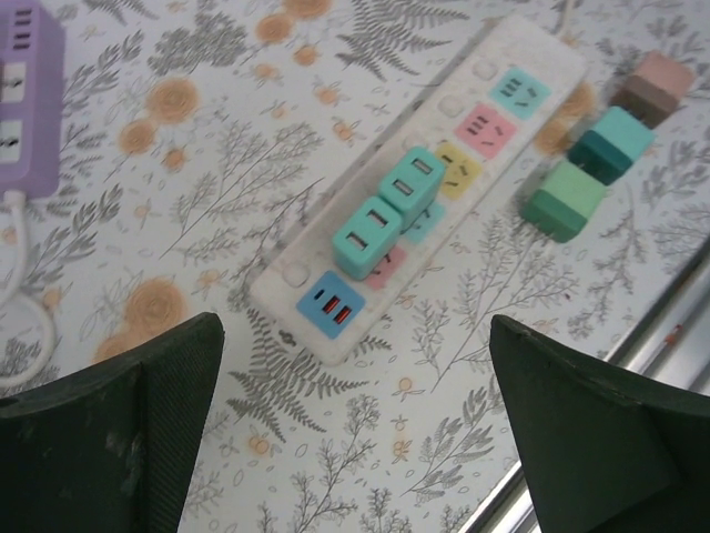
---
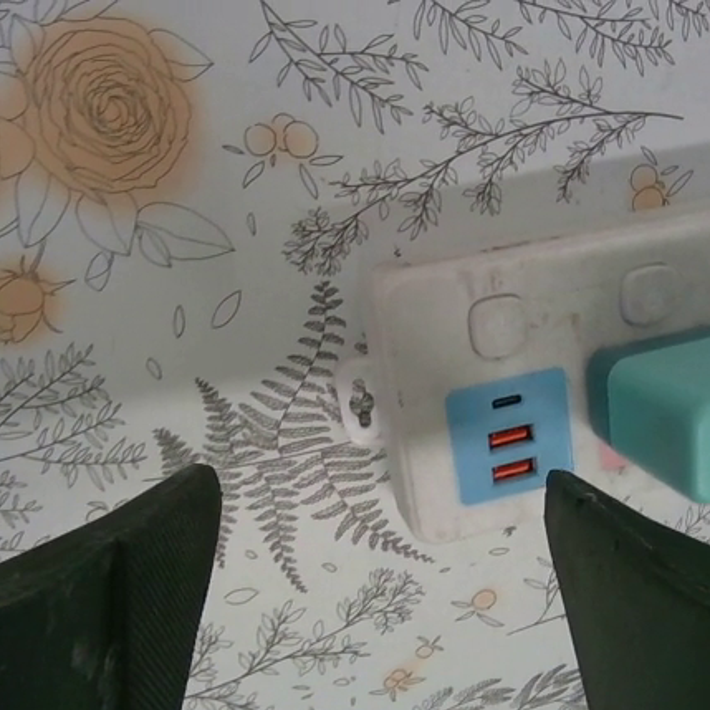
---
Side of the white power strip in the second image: right.
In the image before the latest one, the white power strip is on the right.
